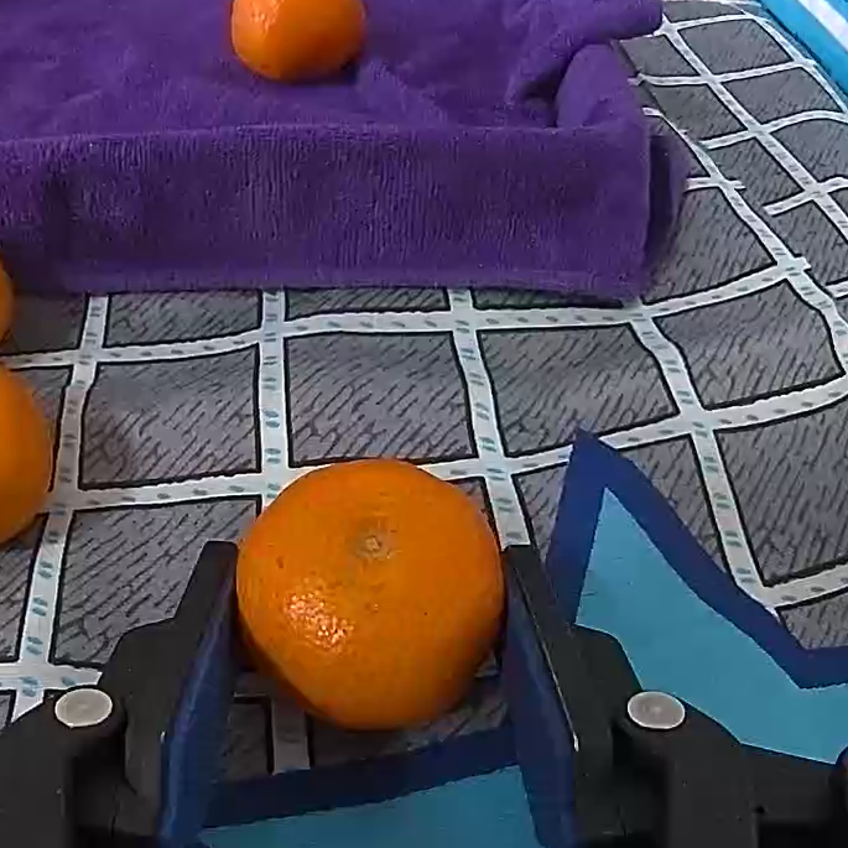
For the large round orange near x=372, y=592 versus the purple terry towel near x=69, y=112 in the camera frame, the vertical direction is down.
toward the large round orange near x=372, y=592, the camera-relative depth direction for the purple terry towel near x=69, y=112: closer
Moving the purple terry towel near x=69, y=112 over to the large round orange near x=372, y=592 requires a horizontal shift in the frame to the right.
